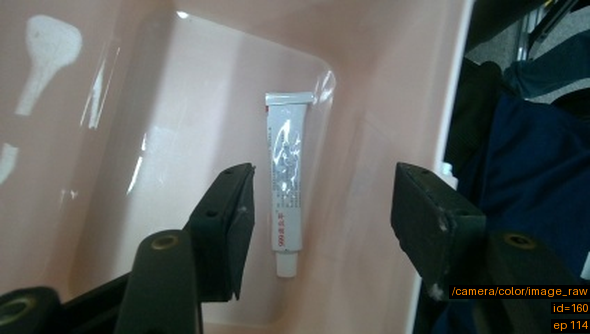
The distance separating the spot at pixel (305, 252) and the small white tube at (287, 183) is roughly 5.3 centimeters.
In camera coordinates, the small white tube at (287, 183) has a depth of 21.3 centimeters.
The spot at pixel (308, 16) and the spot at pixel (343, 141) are 8.3 centimeters apart.
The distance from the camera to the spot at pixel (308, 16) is 18.8 centimeters.
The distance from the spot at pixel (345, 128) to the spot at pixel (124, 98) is 14.9 centimeters.
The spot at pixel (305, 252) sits 21.9 centimeters from the camera.
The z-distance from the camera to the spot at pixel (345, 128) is 21.3 centimeters.
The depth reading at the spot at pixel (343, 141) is 20.9 centimeters.
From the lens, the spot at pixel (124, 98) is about 19.6 centimeters away.
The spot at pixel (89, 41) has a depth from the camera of 17.7 centimeters.
